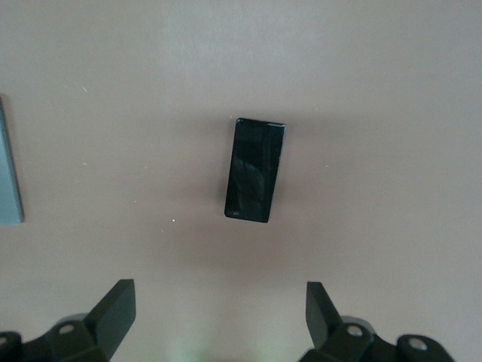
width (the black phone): 7.1 cm
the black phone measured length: 15.7 cm
